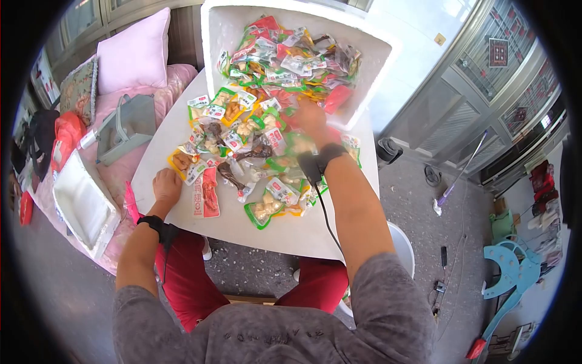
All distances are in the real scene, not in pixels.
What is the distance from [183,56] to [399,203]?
5.344 feet

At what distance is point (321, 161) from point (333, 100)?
346 mm

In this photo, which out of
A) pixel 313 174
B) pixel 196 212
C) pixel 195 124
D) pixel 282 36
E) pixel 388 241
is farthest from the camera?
pixel 282 36

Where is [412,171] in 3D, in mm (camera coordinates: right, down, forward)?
(989, -89, 1302)

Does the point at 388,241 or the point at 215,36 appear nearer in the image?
the point at 388,241

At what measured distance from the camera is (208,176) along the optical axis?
18.41 inches

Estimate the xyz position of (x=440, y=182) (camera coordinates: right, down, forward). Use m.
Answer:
(1.406, 0.001, 1.344)

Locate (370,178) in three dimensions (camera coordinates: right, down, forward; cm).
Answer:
(26.7, -1.5, 59.2)

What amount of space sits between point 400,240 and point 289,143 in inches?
28.71

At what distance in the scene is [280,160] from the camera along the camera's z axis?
495 mm

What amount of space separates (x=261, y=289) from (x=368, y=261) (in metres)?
0.743

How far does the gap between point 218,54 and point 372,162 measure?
2.104 feet

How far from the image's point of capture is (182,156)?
47.8 centimetres

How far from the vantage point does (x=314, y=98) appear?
1.980 ft

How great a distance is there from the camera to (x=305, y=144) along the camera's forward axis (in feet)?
1.710

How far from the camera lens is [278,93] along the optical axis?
57.5 cm

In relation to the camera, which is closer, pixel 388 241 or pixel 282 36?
pixel 388 241

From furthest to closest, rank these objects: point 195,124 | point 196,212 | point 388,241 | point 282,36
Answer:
point 282,36 → point 195,124 → point 196,212 → point 388,241

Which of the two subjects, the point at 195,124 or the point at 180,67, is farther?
the point at 180,67

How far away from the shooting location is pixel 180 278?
1.187 feet

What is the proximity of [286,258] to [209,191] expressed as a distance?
1.911 ft

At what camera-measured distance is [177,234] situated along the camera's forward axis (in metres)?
0.422

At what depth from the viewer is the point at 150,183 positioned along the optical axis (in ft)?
1.358
